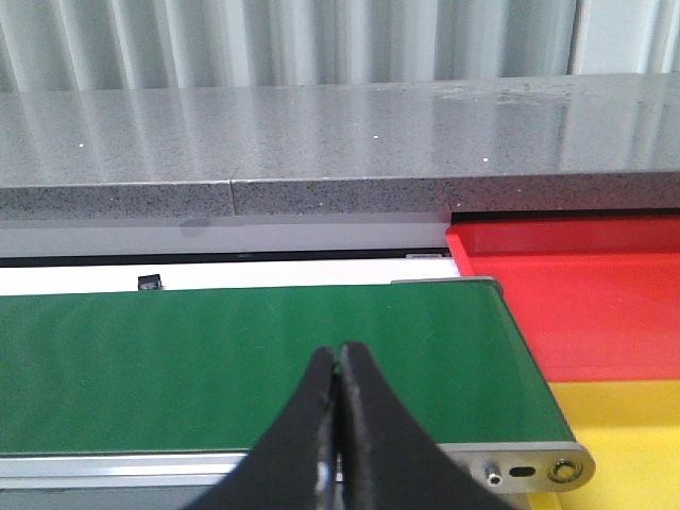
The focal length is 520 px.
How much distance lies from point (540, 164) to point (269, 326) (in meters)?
0.345

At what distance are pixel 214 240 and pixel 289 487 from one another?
0.524m

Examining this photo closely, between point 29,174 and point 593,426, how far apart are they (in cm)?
57.6

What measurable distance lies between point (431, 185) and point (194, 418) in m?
0.331

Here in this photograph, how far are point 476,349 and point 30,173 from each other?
50.8 centimetres

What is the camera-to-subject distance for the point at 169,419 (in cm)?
26.7

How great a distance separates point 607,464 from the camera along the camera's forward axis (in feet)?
1.012

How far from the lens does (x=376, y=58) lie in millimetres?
1084

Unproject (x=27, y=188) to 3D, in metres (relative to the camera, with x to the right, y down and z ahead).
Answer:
(-0.311, -0.054, 0.530)

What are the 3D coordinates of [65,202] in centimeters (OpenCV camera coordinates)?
(-27.6, -4.1, 53.6)

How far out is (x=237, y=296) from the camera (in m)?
0.371

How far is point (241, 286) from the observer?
0.530 metres

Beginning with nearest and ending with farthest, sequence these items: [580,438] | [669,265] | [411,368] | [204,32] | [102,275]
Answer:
[411,368], [580,438], [669,265], [102,275], [204,32]

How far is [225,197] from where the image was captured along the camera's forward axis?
0.527 metres

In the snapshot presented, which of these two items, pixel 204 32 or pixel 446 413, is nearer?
pixel 446 413

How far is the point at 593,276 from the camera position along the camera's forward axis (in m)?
0.505

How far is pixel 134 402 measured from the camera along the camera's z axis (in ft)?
0.917

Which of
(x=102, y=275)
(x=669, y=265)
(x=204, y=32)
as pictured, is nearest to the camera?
(x=669, y=265)

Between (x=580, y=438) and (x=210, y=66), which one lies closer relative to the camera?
(x=580, y=438)

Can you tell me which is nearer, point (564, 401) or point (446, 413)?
point (446, 413)

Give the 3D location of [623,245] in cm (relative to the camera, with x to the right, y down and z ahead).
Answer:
(29.1, 0.3, 53.6)

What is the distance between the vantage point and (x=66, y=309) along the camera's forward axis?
1.198 feet

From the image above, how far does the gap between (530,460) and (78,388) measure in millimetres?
238
